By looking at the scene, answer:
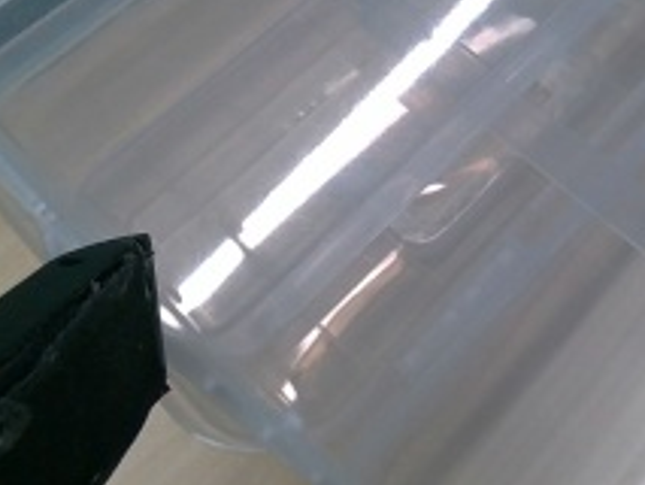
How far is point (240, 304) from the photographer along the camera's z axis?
29.2 cm

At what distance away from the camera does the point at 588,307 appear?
276 millimetres

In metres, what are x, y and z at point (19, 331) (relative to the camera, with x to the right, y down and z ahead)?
(-0.031, 0.009, 0.073)

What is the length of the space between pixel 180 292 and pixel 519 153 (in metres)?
0.17

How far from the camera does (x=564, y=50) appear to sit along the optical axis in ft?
1.05

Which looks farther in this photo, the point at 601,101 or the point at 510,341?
the point at 601,101

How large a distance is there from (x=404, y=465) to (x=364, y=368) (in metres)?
0.04

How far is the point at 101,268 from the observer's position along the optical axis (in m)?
0.09

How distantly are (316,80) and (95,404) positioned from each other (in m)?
0.27

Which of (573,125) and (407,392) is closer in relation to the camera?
(407,392)

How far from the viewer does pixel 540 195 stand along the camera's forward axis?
0.973 feet

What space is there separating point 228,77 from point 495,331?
177 mm

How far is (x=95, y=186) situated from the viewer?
31.5cm

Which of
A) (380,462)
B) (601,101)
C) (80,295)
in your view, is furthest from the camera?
(601,101)

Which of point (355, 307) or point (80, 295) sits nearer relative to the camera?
point (80, 295)

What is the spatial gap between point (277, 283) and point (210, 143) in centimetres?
7.6

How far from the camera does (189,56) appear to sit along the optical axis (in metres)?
0.33

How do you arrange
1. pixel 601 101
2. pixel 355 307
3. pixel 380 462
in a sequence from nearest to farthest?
pixel 380 462 → pixel 355 307 → pixel 601 101

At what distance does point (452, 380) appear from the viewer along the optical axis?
0.27 m

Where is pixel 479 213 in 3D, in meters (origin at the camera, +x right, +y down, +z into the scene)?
(0.073, -0.013, 0.297)

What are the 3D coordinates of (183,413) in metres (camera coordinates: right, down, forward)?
(-0.055, 0.070, 0.282)

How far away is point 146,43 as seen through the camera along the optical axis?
337mm

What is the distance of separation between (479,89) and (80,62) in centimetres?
19.4
